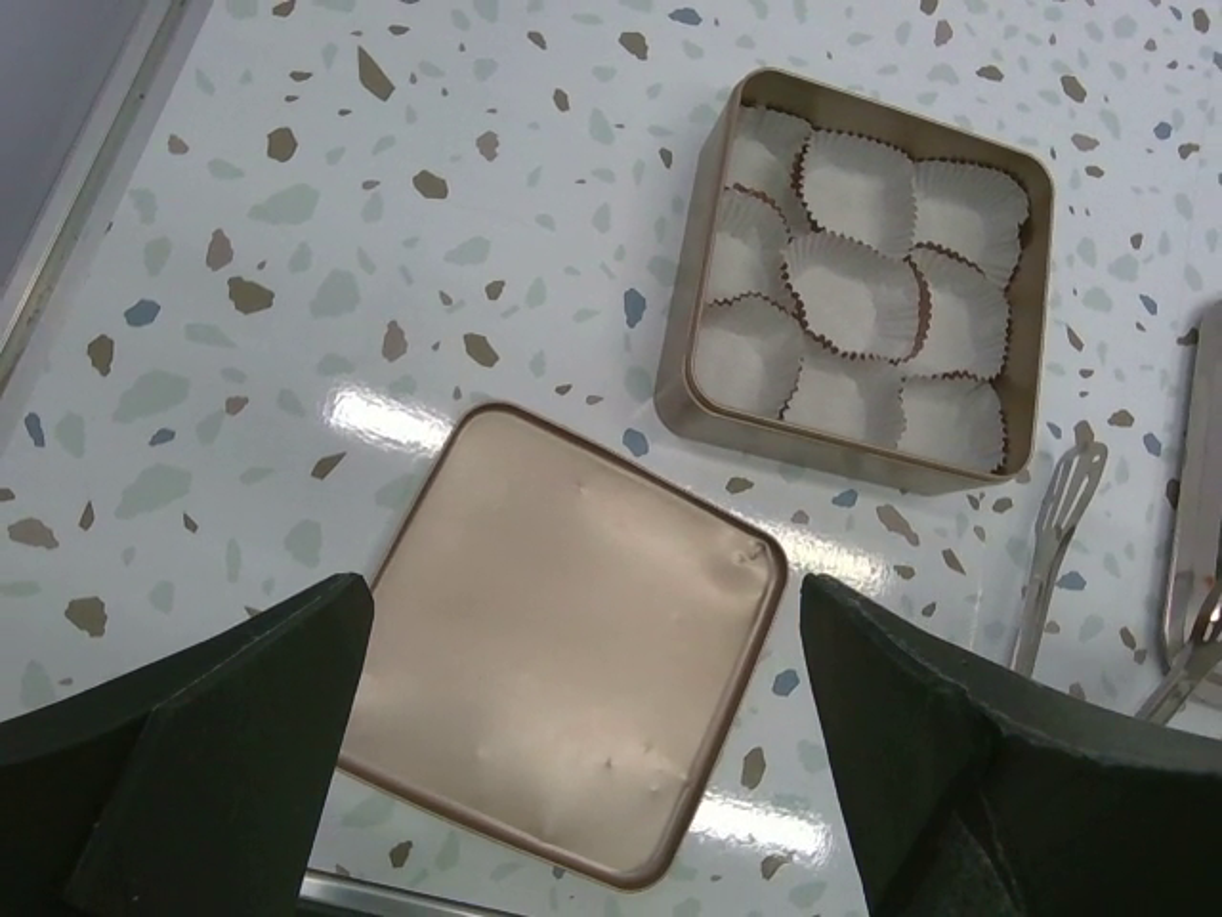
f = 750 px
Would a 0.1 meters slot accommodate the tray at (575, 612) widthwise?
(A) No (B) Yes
(A) No
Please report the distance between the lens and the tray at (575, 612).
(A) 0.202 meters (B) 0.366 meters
(B) 0.366 meters
